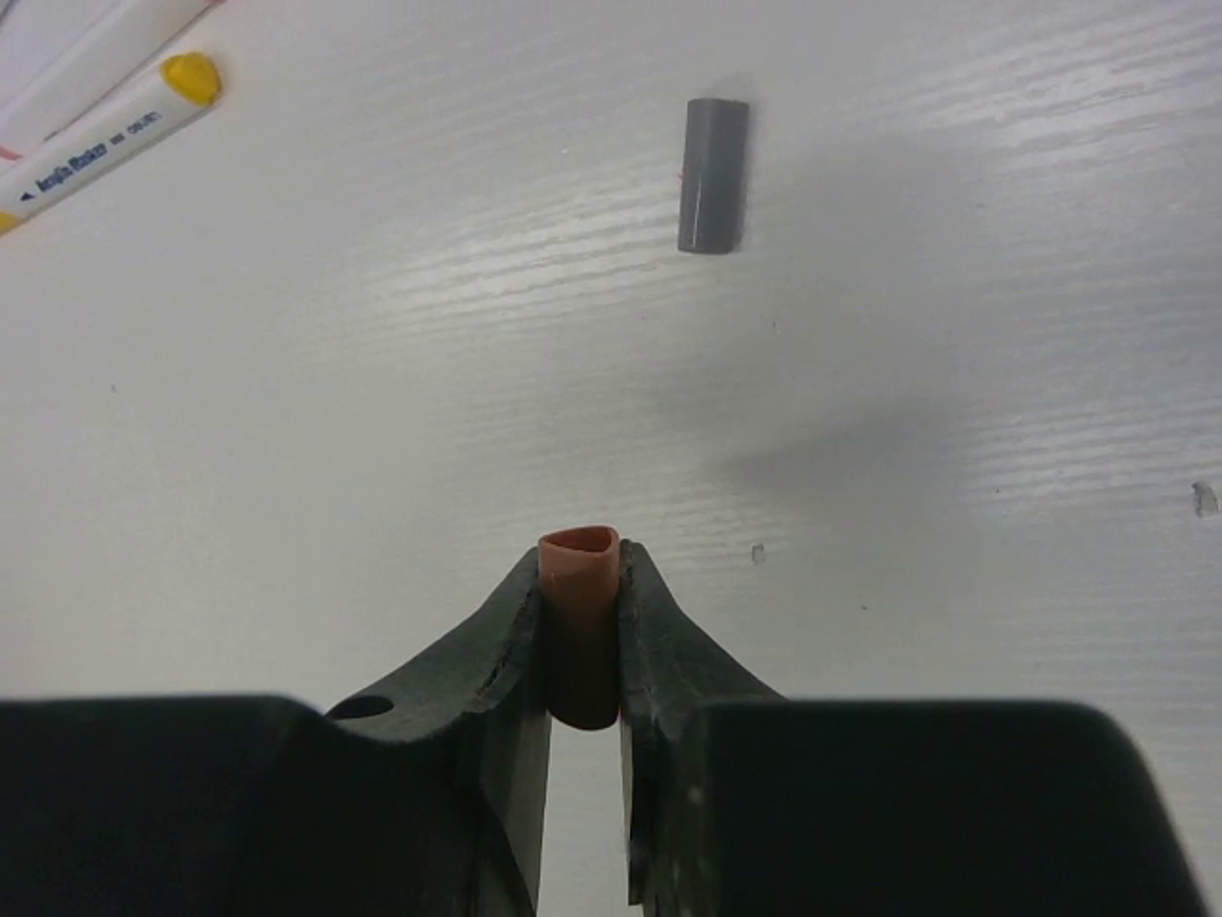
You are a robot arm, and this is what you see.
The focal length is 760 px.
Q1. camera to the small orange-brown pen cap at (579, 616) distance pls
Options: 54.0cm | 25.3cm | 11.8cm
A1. 11.8cm

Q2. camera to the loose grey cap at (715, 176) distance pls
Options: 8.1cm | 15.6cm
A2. 15.6cm

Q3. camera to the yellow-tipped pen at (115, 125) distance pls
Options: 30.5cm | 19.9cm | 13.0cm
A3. 19.9cm

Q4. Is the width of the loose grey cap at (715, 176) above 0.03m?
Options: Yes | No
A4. No

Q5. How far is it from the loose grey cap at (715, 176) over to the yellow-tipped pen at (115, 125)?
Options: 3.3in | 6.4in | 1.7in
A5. 6.4in

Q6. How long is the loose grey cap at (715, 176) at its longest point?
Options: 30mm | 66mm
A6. 30mm

